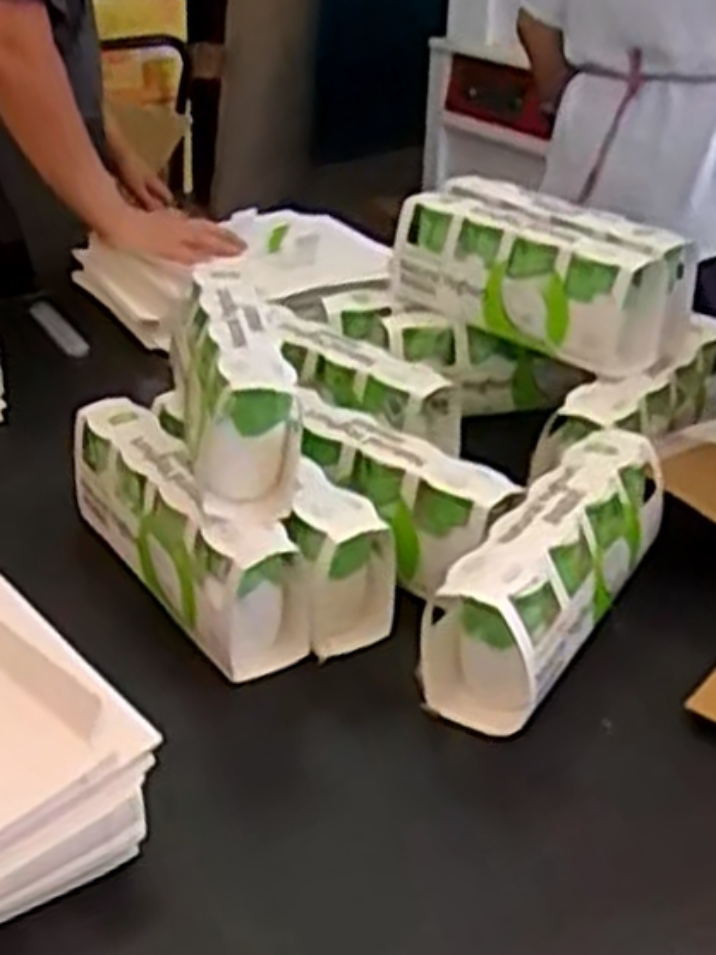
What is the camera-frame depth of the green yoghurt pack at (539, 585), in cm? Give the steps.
Edges: (639, 434), (438, 717)
True size parallel to the image plane ≈ 24.4 cm
Size in the image = √((639 − 438)² + (717 − 434)²) = 347 px
Focal length ≈ 1270 px
Distance = focal length × true size ÷ size in the image = 1270 × 24.4 ÷ 347 = 89.3 cm
